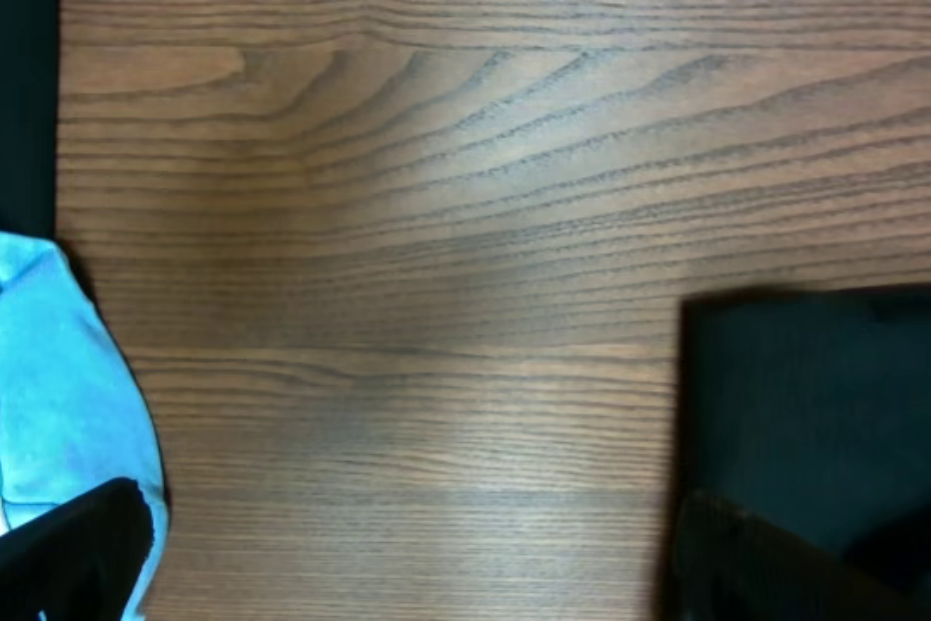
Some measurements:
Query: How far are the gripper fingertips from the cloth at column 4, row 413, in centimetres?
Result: approx. 22.5 centimetres
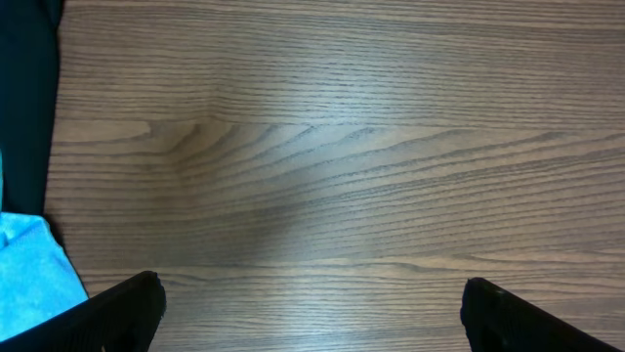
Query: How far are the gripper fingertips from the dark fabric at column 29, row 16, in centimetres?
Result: approx. 27.5 centimetres
